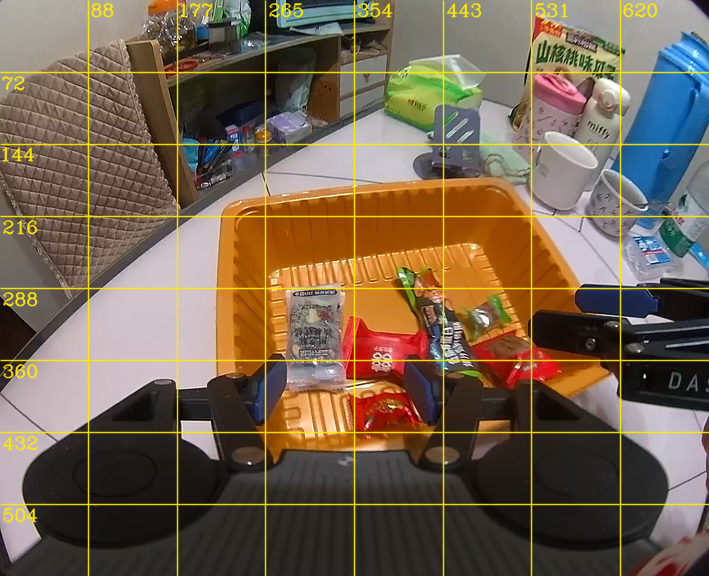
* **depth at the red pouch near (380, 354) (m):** 0.230
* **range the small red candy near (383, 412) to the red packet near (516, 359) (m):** 0.102
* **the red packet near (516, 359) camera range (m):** 0.210
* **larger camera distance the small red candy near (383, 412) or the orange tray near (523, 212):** orange tray
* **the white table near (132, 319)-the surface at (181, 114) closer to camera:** white table near (132, 319)
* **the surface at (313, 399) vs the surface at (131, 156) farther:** surface at (131, 156)
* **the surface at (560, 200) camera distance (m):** 0.369
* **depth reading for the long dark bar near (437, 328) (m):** 0.249
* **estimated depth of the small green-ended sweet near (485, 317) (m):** 0.262
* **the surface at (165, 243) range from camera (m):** 0.329
